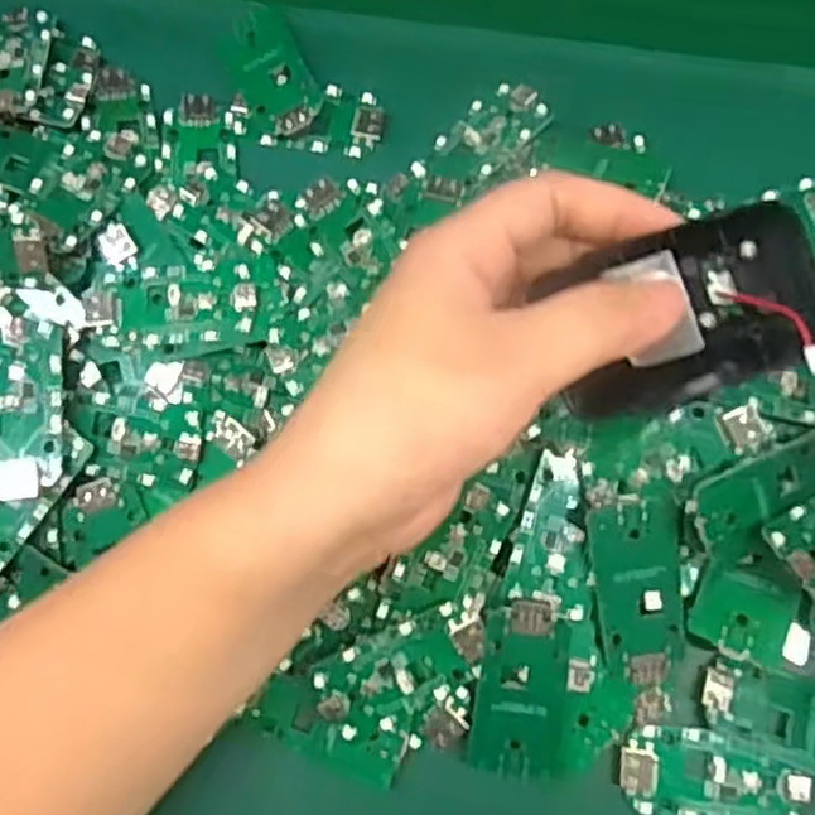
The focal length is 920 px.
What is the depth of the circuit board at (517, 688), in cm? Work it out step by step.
Edges: (526, 599), (515, 776)
Physical size ~ 6.2 cm
Apparent size = sqrt((526 - 515)**2 + (776 - 599)**2) = 177 px
Depth = focal length * physical size / apparent size = 920 * 6.2 / 177 = 32.2 cm
